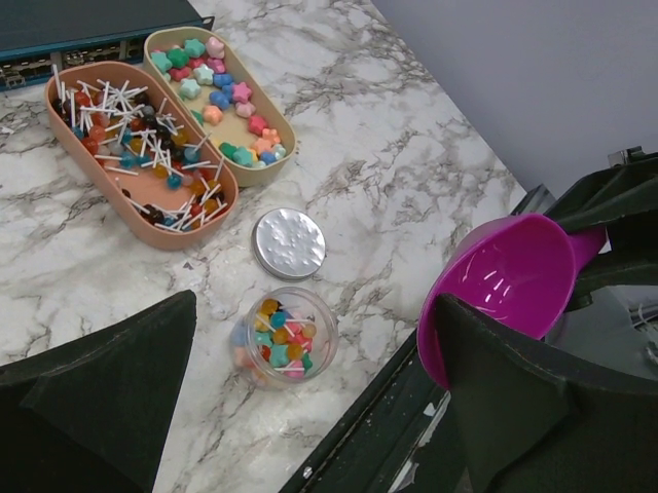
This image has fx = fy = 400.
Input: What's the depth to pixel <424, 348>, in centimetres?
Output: About 14.3 cm.
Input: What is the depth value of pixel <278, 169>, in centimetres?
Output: About 45.1 cm.
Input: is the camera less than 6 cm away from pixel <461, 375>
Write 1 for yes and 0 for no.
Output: 0
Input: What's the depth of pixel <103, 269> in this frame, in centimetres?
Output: About 34.7 cm.
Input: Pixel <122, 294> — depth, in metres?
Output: About 0.348 m.
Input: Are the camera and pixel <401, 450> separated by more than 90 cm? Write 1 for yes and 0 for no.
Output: 0
